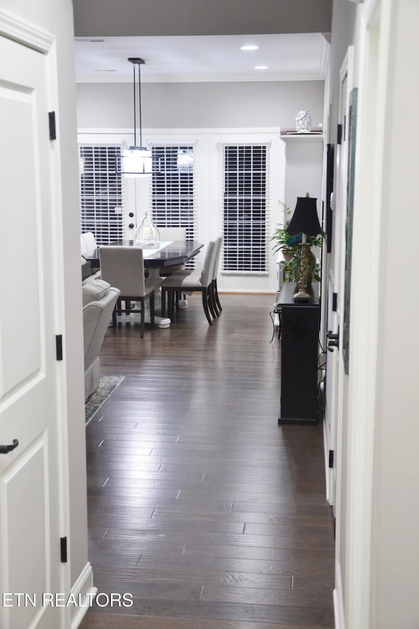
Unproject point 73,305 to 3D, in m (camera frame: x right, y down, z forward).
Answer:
(-0.53, -0.03, 2.73)

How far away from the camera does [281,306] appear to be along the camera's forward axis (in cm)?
488

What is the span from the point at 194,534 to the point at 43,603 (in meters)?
1.15

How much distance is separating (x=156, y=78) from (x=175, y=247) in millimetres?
2872

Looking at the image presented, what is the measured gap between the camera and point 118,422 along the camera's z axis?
5.08 metres

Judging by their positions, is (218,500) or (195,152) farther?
(195,152)

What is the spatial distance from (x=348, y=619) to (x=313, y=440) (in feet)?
8.51

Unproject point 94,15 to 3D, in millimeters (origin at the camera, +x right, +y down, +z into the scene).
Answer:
(-691, -1799, 4211)

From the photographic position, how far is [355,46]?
2.50 m

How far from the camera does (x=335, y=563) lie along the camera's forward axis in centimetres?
307

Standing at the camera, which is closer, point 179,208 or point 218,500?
point 218,500

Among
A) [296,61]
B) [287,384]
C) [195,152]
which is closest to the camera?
[287,384]

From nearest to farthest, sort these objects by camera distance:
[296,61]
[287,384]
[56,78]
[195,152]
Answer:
[56,78]
[287,384]
[296,61]
[195,152]

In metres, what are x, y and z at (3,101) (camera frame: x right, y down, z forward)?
(-0.59, -0.61, 2.01)

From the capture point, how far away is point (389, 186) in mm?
1466

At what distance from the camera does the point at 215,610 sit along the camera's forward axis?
2803mm

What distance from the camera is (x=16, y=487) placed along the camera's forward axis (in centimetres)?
217

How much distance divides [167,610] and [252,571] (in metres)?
0.46

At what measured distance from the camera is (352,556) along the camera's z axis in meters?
2.09

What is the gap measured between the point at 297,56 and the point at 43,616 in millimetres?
7759

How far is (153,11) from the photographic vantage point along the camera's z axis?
4074mm

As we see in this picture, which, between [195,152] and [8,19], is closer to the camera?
[8,19]

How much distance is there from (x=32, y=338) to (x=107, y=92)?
9.13 m
